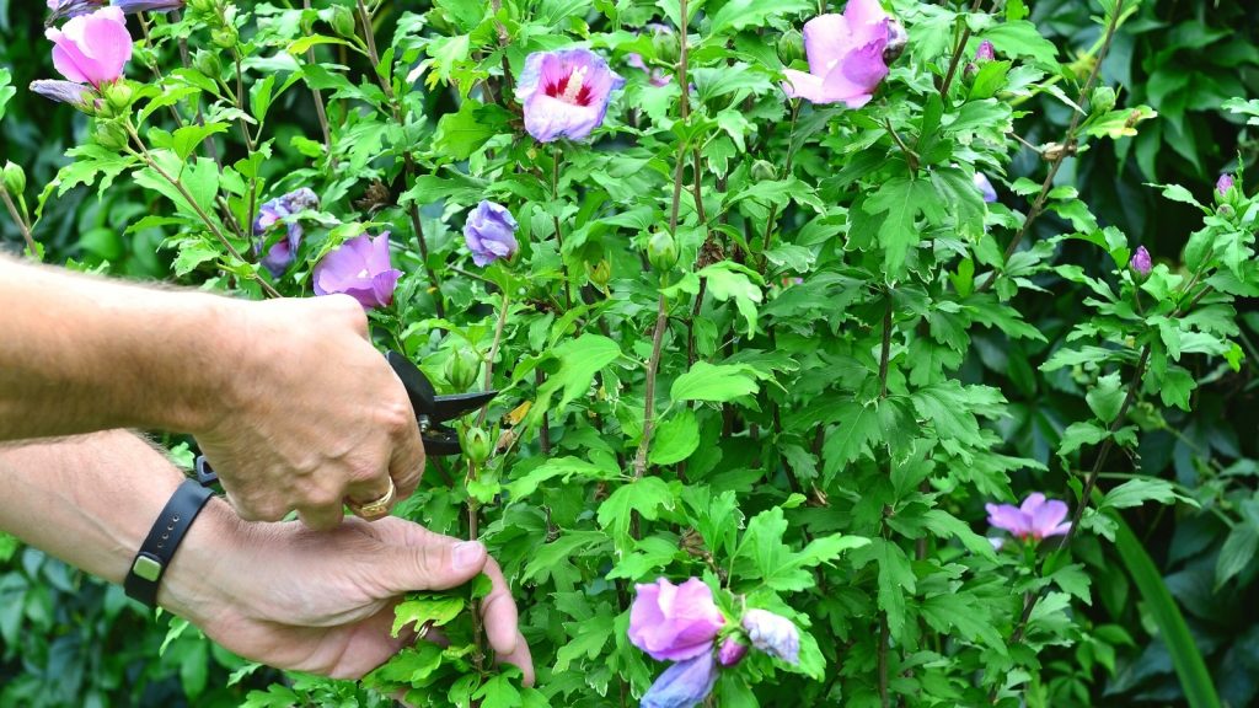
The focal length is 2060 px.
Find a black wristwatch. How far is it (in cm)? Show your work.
Position in the image: (164, 541)
Endpoints: (134, 599), (197, 482)
Size in the image = sqrt((197 - 134)**2 + (599 - 482)**2) = 133 px
Physical size ~ 7.3 cm
Depth = focal length * physical size / size in the image = 2060 * 7.3 / 133 = 113.1 cm
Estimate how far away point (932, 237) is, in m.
1.096
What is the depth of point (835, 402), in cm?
109.6
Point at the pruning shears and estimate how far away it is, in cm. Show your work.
Position in the image: (419, 405)
Endpoints: (196, 470), (497, 392)
Size in the image = sqrt((497 - 196)**2 + (470 - 392)**2) = 311 px
Physical size ~ 15.4 cm
Depth = focal length * physical size / size in the image = 2060 * 15.4 / 311 = 102.0 cm
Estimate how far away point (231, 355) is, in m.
0.931
